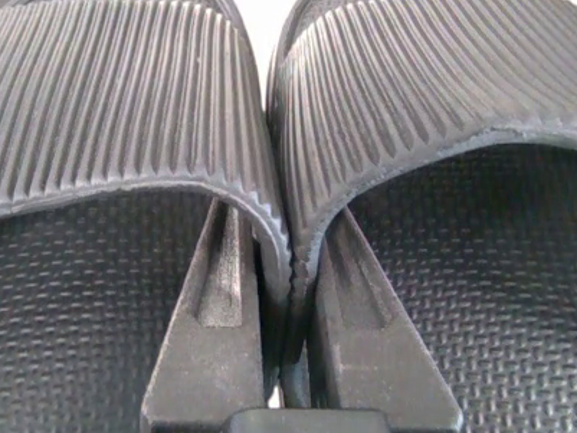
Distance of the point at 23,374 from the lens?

about 11.3 cm

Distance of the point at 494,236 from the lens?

about 14.0 cm

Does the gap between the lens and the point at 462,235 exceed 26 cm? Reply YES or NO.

NO

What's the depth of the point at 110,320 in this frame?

about 12.2 cm

